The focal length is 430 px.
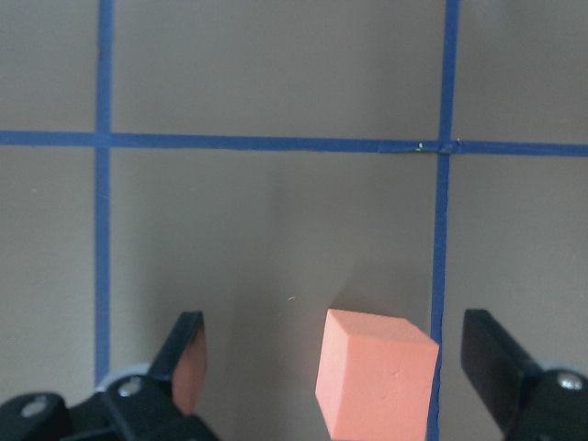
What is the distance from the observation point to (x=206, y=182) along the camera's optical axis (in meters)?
0.311

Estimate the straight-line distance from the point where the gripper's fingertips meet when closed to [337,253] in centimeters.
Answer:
16.7

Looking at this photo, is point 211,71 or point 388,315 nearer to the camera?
point 211,71

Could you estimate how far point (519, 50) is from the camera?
0.338m

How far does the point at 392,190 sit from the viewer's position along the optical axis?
329mm

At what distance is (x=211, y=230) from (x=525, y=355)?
23.6 centimetres

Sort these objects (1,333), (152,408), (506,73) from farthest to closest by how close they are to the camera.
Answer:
1. (506,73)
2. (1,333)
3. (152,408)

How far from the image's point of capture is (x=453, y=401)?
339mm

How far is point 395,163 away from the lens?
0.329 metres

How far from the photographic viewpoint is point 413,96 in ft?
1.080

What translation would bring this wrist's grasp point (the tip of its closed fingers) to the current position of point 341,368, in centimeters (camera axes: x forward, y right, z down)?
(11.2, 1.4, 5.6)

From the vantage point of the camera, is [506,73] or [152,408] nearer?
[152,408]

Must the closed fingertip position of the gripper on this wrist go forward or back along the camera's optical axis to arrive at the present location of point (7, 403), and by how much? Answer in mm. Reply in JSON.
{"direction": "back", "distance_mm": 65}

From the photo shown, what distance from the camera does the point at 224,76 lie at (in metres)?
0.310

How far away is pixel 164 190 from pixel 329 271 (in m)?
0.134

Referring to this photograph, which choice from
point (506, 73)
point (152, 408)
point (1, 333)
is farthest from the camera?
point (506, 73)

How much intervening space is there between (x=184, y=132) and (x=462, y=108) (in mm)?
213

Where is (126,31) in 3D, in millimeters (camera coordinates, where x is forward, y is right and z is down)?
(300, -123, -132)

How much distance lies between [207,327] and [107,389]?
0.220 meters

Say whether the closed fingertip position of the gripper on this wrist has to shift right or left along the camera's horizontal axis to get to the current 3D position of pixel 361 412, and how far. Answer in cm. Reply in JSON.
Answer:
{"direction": "right", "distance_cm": 2.6}

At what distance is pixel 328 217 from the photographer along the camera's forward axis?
0.323 metres

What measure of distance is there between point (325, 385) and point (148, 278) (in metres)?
0.146

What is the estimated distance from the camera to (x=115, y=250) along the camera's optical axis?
11.97 inches

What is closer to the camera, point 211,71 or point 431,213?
point 211,71

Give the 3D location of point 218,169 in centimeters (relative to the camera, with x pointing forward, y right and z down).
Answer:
(31.2, -6.0, -3.6)

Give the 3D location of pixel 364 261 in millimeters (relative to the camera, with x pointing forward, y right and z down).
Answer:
(328, 48, 32)

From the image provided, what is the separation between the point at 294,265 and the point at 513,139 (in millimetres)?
200
